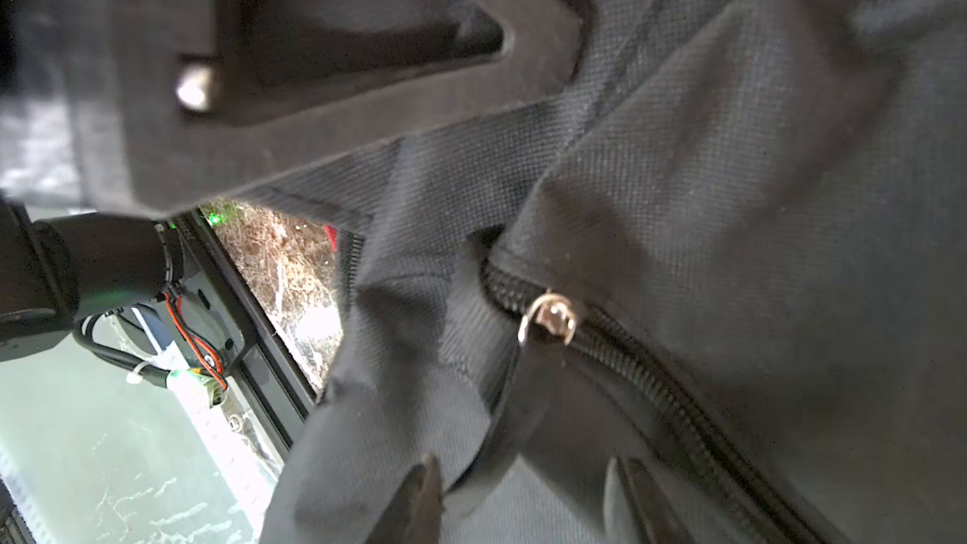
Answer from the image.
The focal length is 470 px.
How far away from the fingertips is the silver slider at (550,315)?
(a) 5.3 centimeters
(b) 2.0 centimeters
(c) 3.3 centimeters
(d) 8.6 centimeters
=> (c)
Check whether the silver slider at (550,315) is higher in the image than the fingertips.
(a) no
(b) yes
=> (b)
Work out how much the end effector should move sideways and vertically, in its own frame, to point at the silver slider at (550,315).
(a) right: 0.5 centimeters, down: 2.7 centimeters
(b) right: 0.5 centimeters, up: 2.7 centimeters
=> (b)
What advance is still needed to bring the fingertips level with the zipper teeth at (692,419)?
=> 1.1 centimeters
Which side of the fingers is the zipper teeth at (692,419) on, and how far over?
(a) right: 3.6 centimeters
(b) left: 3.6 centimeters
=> (a)
